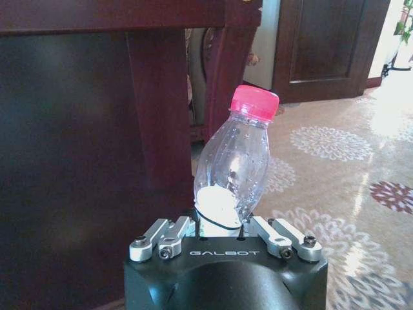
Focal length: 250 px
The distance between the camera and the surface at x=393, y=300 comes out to 26.9 in.
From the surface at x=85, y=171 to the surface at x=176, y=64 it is 17.9 in.
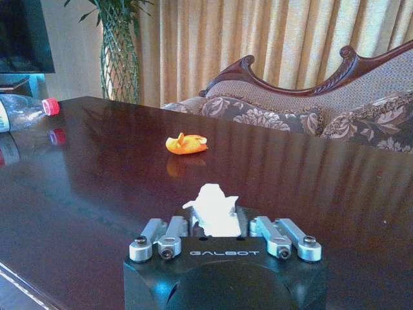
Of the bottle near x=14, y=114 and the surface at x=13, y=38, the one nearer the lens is the bottle near x=14, y=114.
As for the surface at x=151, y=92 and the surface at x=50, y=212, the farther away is the surface at x=151, y=92.
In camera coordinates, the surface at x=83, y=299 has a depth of 6.7 in.
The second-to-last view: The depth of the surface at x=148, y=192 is 39.0 in.
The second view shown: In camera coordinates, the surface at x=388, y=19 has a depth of 63.4 in.
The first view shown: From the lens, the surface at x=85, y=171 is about 31.9 in away.
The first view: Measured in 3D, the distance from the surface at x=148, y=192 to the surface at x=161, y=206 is 3.7 in.
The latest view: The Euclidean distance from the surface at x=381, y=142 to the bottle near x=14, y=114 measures 53.1 in.
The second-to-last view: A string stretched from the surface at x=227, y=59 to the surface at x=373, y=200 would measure 37.3 in.
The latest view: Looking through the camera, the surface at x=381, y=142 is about 45.2 in away.
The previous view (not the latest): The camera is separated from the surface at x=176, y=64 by 32.2 in.
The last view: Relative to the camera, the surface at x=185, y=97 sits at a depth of 99.3 in.
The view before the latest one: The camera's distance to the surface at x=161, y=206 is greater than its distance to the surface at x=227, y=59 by 18.9 in.
